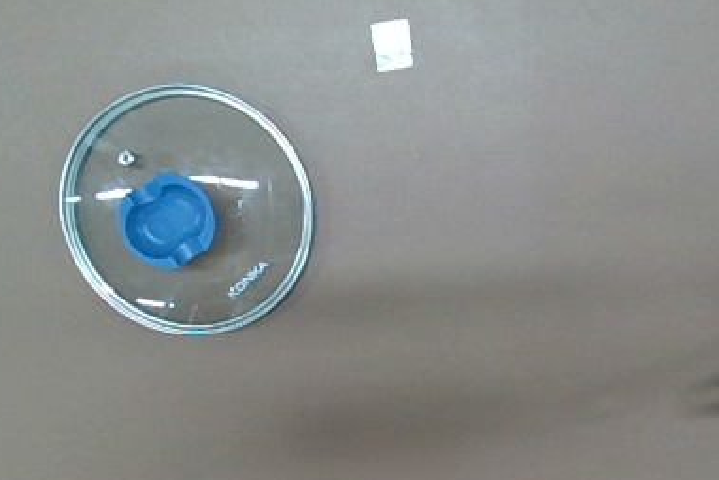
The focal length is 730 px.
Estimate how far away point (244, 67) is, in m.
0.486
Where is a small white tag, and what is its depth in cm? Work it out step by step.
Location: (389, 34)
Edge pixels: (389, 22), (395, 69)
Size in pixels = √((395 - 389)² + (69 - 22)²) = 47 px
Actual size ≈ 3.0 cm
Distance from the camera = focal length · actual size / size in pixels = 730 · 3.0 / 47 = 46.6 cm
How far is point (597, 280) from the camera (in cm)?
53.4
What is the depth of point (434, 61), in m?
0.491
